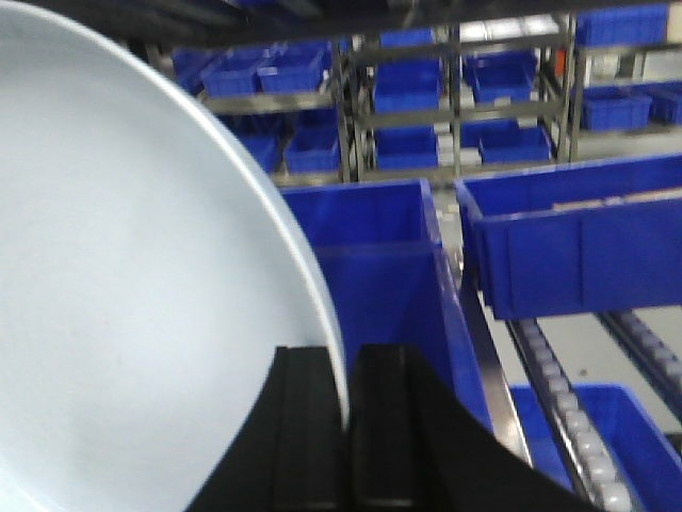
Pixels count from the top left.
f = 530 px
Say which is nearer to the lens: pixel [107, 90] or pixel [126, 395].

pixel [107, 90]

How much distance lies between pixel [17, 155] and pixel [63, 298], point to point, in cm?

~4.7 cm

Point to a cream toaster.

I can't answer that: there isn't a cream toaster in the photo.

